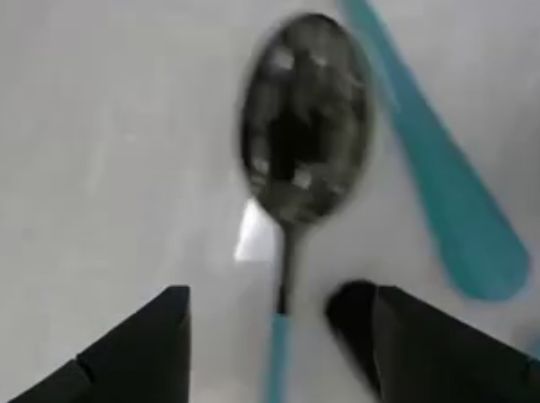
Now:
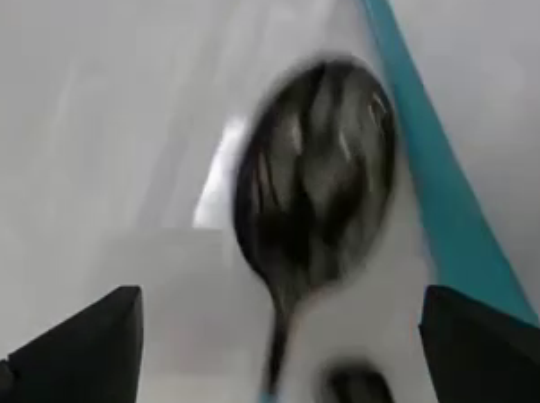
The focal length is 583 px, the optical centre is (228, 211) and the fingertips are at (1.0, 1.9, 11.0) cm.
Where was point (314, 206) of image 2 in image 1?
[303, 134]
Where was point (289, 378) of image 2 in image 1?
[299, 298]
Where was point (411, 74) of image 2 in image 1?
[381, 36]
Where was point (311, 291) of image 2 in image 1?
[311, 217]
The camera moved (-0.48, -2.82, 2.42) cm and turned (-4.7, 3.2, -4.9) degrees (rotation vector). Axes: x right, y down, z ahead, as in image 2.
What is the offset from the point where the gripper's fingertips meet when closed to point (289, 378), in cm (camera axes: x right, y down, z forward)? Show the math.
In image 1: (299, 298)
Lens distortion: small
Corrected for the turn = (299, 298) rotated by (4.7, -3.2, 4.9) degrees = (260, 254)
Shift in y = 254 − 378 = -124 px
Pixels from centre = 254 − 211 = 43 px
Depth = (focal length × move down − pixels from centre × move ahead) ÷ shift = (583 × (-2.82) − 43 × 2.42) ÷ (-124) = (-1644.06 − 104.06) ÷ (-124) = -1748.12 ÷ (-124) = 14.1 cm
Right of the camera = (x − centre x) × depth ÷ focal length = (289 − 228) × 14.1 ÷ 583 = 1.5 cm
Down from the camera = (y − centre y) × depth ÷ focal length = (378 − 211) × 14.1 ÷ 583 = 4.0 cm
From the fingertips = (right, down, depth) − fingertips = (1.5, 4.0, 14.1) − (1.0, 1.9, 11.0) = (0.5, 2.1, 3.1) cm
Would closing now pinch that exact spot? no
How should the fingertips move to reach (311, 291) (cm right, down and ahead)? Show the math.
In image 1: (311, 217)
Lens distortion: small
Corrected for the turn = (311, 217) rotated by (4.7, -3.2, 4.9) degrees = (279, 175)
Shift in y = 175 − 291 = -116 px
Pixels from centre = 175 − 211 = -36 px
Depth = (focal length × move down − pixels from centre × move ahead) ÷ shift = (583 × (-2.82) − (-36) × 2.42) ÷ (-116) = (-1644.06 − (-87.12)) ÷ (-116) = -1556.94 ÷ (-116) = 13.4 cm
Right of the camera = (x − centre x) × depth ÷ focal length = (311 − 228) × 13.4 ÷ 583 = 1.9 cm
Down from the camera = (y − centre y) × depth ÷ focal length = (291 − 211) × 13.4 ÷ 583 = 1.8 cm
From the fingertips = (right, down, depth) − fingertips = (1.9, 1.8, 13.4) − (1.0, 1.9, 11.0) = (0.9, -0.1, 2.4) cm
Would closing now pinch that exact spot? no
